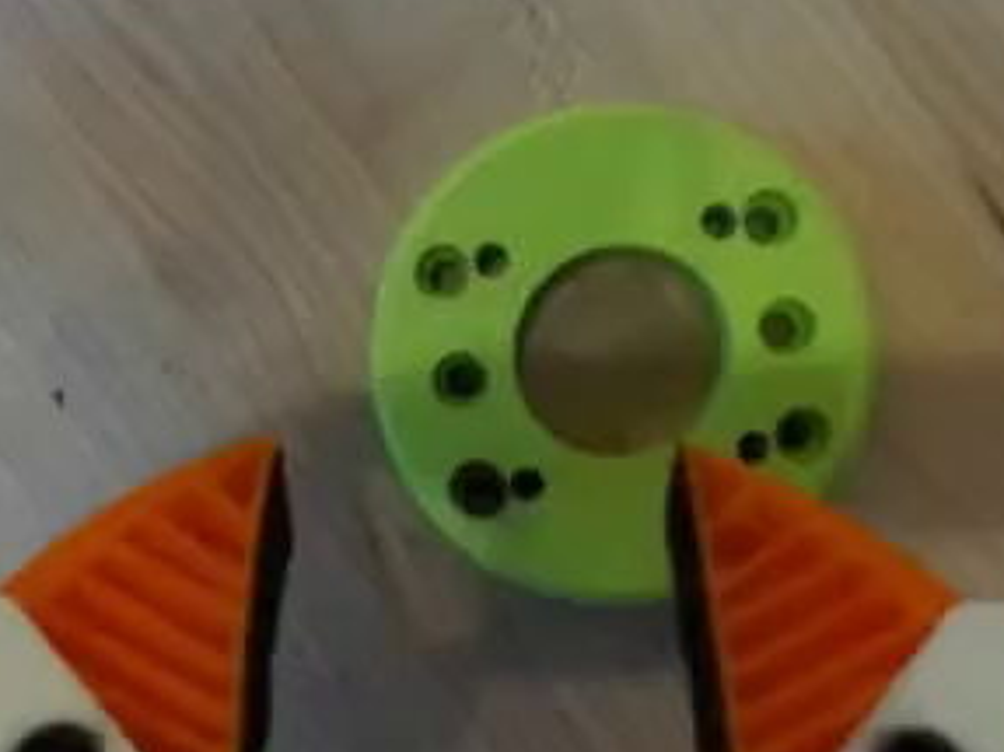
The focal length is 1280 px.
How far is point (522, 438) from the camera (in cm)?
22.4
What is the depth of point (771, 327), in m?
0.23
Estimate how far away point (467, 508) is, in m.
0.23
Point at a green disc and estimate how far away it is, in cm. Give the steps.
Pixel: (617, 194)
Edge pixels: (406, 478), (828, 203)
Apparent size = sqrt((828 - 406)^2 + (478 - 203)^2) = 504 px
True size ≈ 8.7 cm
Distance = focal length * true size / apparent size = 1280 * 8.7 / 504 = 22.1 cm
